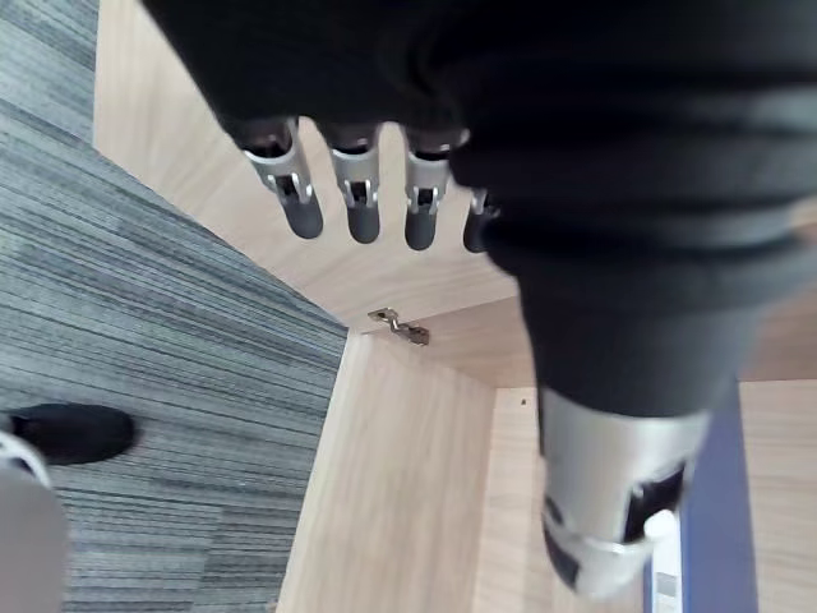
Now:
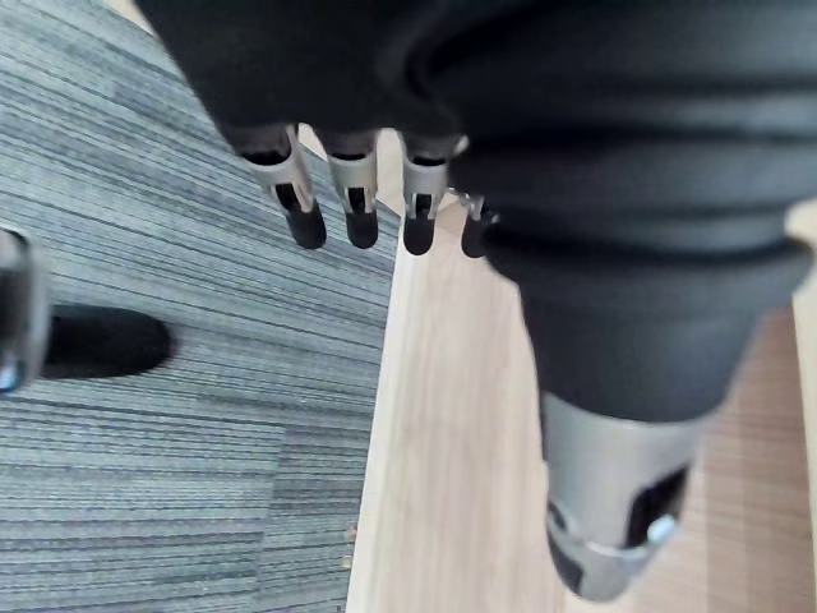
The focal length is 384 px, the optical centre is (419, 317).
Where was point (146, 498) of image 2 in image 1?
[95, 568]
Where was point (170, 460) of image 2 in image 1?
[119, 535]
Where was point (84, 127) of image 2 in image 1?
[89, 255]
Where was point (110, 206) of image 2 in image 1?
[101, 319]
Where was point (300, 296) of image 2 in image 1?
[252, 391]
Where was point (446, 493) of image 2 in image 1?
[360, 572]
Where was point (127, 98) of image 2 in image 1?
[128, 232]
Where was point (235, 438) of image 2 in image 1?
[178, 517]
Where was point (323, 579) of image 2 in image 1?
out of view
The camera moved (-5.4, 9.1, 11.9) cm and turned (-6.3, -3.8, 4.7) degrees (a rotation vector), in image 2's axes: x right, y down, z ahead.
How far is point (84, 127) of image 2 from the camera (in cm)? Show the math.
Same point in image 1: (89, 255)
Lens distortion: small
Corrected for the turn = (89, 255) rotated by (6.3, 3.8, -4.7) degrees = (120, 241)
Disparity in y = 241 - 127 = 114 px
Pixels from centre = 241 - 317 = -76 px
Depth = (focal length * move down - pixels from centre * move ahead) / disparity = (384 * 9.1 - (-76) * 11.9) / 114 = (3494.4 - (-904.4)) / 114 = 4398.8 / 114 = 38.6 cm
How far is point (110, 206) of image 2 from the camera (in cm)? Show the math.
Same point in image 1: (101, 319)
Lens distortion: small
Corrected for the turn = (101, 319) rotated by (6.3, 3.8, -4.7) degrees = (141, 301)
Disparity in y = 301 - 206 = 95 px
Pixels from centre = 301 - 317 = -16 px
Depth = (focal length * move down - pixels from centre * move ahead) / disparity = (384 * 9.1 - (-16) * 11.9) / 95 = (3494.4 - (-190.4)) / 95 = 3684.8 / 95 = 38.8 cm
